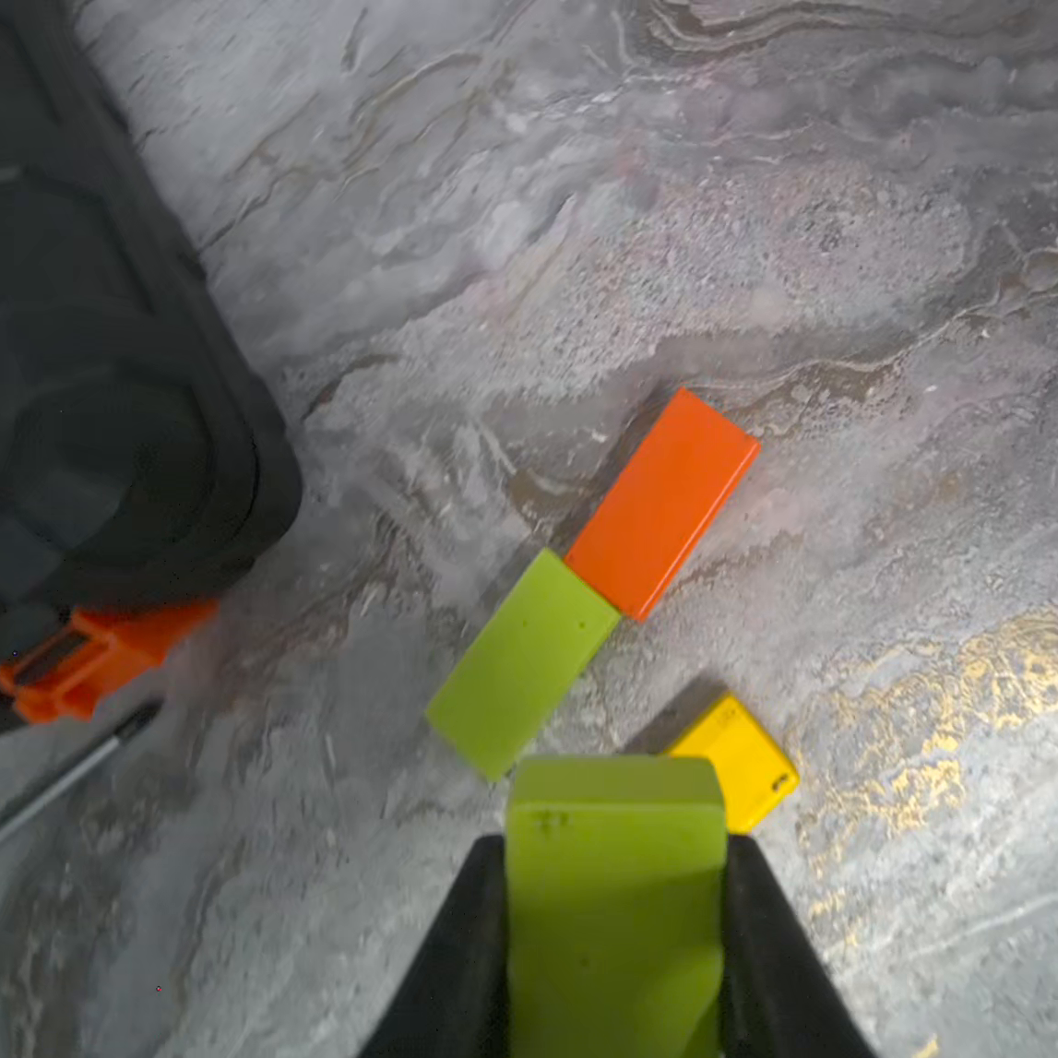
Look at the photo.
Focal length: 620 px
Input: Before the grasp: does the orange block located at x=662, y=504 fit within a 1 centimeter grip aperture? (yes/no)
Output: no
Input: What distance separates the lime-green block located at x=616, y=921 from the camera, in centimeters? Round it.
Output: Close to 8 centimeters.
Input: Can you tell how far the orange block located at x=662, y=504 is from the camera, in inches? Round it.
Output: Approximately 7 inches.
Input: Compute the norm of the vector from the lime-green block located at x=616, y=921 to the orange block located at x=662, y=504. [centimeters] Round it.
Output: roughly 11 centimeters
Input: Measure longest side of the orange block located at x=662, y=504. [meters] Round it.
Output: Roughly 0.06 meters.
